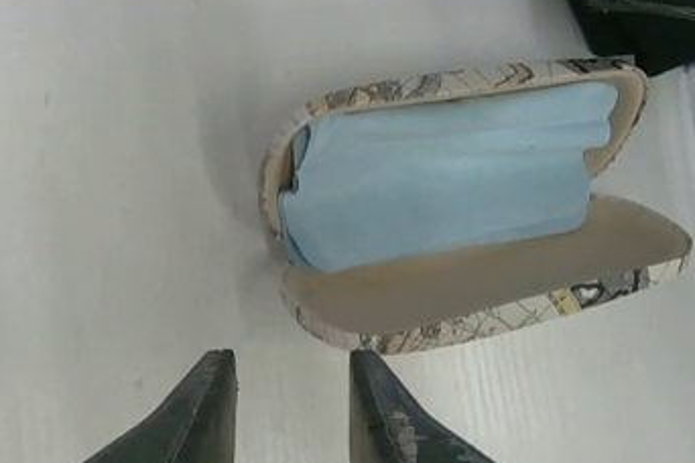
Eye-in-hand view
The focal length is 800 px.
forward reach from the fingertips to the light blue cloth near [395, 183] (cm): 12.9
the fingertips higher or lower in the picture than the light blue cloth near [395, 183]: lower
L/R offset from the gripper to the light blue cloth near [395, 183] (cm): right 3.8
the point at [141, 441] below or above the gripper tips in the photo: below
